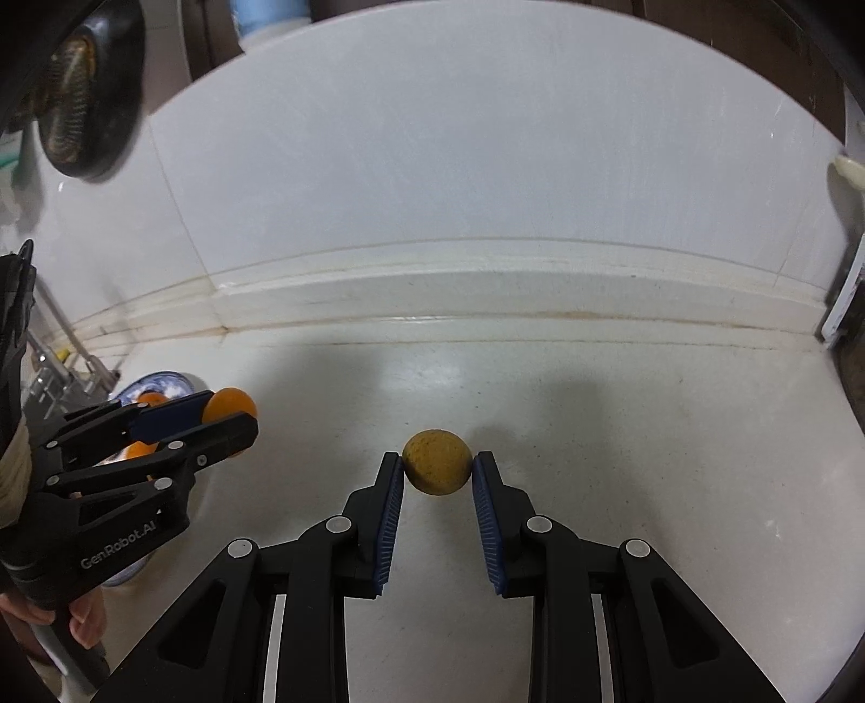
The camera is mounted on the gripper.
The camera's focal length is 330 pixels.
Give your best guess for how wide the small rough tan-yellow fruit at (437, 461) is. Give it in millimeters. Approximately 25 millimeters.
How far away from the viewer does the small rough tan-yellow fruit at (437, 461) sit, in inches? About 4.4 inches.
